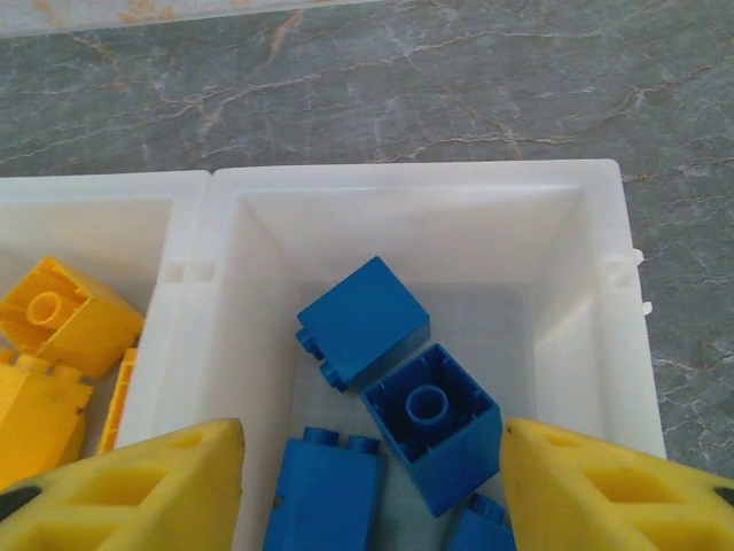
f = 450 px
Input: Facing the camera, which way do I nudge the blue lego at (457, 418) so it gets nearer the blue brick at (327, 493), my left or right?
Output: right
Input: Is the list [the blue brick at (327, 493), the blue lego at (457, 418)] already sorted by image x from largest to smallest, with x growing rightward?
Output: no
